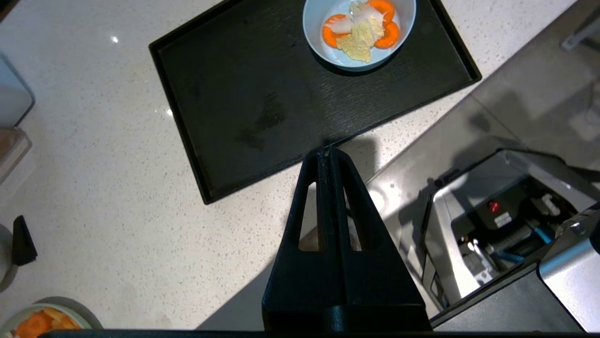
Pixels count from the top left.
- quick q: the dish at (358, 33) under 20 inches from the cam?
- yes
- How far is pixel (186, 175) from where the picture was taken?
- Approximately 15.7 inches.
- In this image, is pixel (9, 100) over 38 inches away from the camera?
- no
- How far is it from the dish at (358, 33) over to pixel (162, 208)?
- 13.0 inches or so.
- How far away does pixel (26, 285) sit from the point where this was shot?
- Looks like 17.2 inches.
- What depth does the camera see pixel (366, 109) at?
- The depth is 13.9 inches.
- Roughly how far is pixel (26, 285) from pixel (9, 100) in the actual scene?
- That's roughly 10.6 inches.
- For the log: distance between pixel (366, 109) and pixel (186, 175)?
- I get 9.6 inches.
